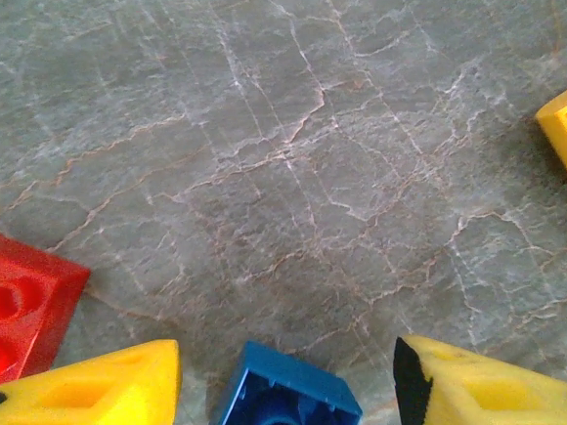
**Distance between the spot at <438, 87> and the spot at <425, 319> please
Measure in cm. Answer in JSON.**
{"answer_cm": 7.2}

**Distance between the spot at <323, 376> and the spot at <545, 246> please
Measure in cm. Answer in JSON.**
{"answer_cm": 8.2}

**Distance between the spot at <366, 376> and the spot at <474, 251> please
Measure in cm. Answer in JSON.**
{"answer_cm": 5.2}

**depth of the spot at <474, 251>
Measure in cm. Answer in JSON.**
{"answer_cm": 12.0}

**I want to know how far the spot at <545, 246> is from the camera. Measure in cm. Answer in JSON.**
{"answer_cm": 12.2}

